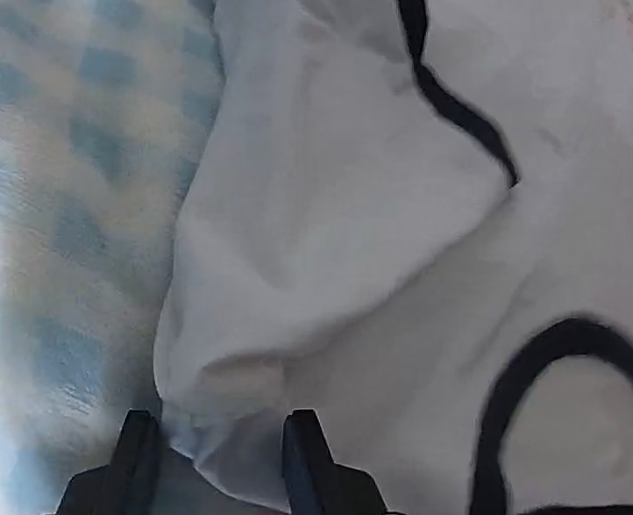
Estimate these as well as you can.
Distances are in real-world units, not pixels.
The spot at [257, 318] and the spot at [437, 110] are 11.6 cm apart.
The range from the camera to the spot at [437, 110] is 19.5 cm.
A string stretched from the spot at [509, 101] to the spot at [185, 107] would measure 15.7 cm.
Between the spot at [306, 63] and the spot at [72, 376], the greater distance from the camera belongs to the spot at [306, 63].
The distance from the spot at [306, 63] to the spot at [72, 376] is 12.1 cm.
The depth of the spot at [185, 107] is 16.3 cm.
